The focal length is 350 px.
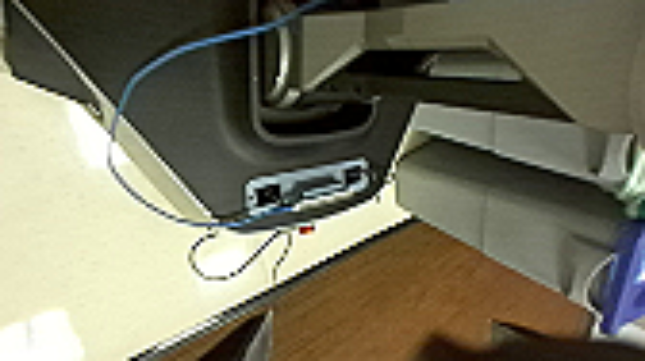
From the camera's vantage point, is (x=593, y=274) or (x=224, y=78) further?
(x=593, y=274)

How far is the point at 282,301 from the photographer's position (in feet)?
3.381

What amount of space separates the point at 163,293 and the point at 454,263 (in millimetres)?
1222

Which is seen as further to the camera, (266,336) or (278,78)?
(278,78)

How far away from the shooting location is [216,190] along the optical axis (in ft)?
1.446

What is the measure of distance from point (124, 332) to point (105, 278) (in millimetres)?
149

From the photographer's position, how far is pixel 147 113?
378 millimetres

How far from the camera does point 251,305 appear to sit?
0.960m

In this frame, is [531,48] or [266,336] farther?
[531,48]

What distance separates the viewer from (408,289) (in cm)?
140.2

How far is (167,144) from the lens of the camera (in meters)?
0.396

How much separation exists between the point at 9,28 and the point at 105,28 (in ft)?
0.252

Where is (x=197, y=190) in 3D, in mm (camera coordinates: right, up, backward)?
(-152, -12, -426)

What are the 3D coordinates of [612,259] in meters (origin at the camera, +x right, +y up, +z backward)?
(0.574, -0.156, -0.688)

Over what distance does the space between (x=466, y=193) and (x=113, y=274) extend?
0.875 m

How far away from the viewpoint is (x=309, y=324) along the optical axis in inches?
44.29

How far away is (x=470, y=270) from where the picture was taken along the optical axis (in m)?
1.665

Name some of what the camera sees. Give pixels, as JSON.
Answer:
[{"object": "blue cable", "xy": [174, 55]}]
